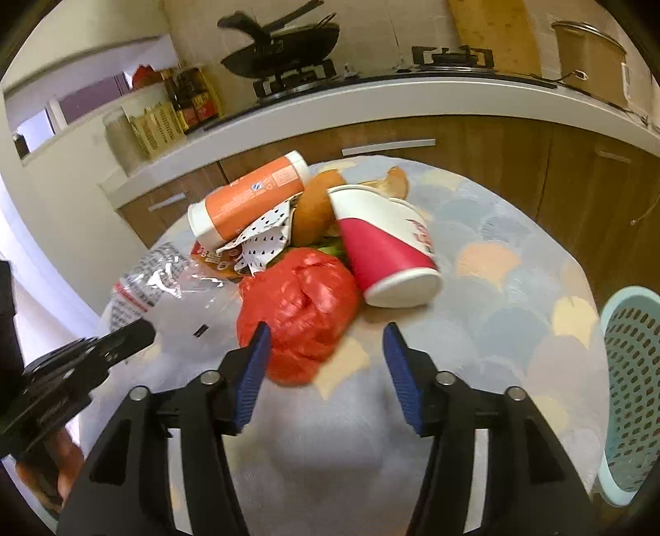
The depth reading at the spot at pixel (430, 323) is 16 centimeters.
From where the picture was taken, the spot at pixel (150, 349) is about 21 centimeters away.
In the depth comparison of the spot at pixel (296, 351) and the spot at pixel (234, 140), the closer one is the spot at pixel (296, 351).
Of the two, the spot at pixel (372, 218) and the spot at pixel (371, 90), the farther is the spot at pixel (371, 90).
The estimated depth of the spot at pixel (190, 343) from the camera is 20 centimeters.
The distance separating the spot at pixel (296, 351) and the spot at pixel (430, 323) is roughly 9 centimeters.
